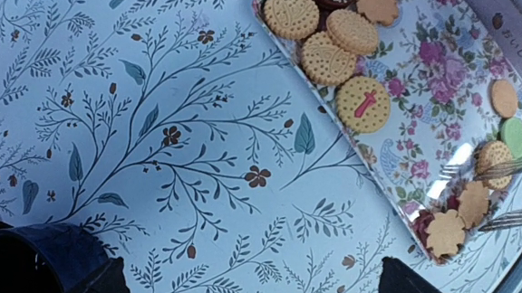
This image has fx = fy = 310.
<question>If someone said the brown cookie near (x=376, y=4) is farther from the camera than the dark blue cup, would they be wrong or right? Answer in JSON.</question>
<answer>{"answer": "right"}</answer>
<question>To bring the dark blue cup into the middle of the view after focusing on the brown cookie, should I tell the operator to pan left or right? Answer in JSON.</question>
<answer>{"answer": "left"}</answer>
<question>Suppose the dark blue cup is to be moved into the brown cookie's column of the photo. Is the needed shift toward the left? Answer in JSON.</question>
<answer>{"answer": "no"}</answer>
